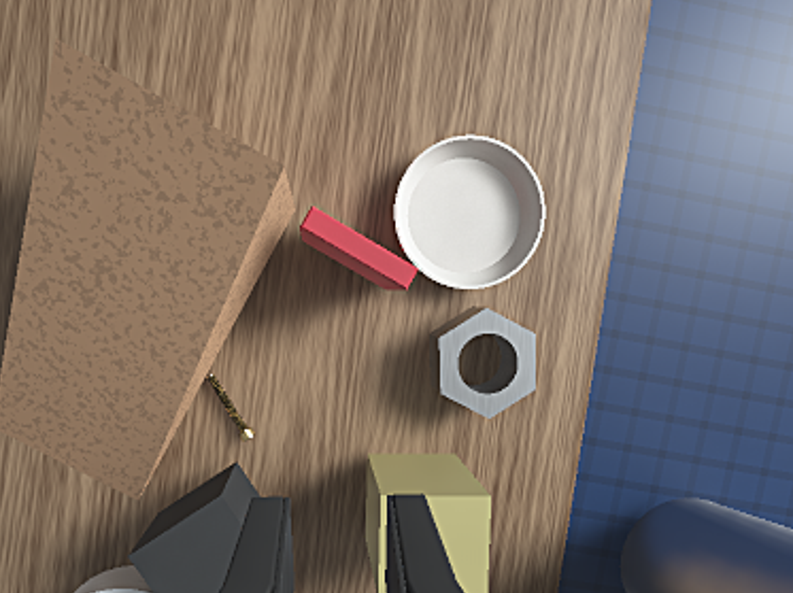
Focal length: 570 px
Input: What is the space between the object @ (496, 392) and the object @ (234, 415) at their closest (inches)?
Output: 3.1 in
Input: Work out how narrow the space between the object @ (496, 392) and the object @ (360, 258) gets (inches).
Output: 1.0 in
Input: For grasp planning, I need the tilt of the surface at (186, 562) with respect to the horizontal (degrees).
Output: 0 degrees
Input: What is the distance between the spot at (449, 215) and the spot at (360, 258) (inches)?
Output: 2.7 in
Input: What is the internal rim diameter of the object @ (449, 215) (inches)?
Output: 2.3 in
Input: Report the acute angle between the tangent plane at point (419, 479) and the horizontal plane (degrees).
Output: 90 degrees
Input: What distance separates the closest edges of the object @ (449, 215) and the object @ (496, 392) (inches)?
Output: 0.3 in
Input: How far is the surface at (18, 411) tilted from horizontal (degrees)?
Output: 31 degrees
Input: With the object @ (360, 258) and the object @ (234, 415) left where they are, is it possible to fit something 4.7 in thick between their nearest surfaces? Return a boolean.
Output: false
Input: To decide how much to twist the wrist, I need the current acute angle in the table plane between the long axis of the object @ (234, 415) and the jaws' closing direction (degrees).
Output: 60 degrees
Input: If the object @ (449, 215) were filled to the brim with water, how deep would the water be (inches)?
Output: 0.4 in
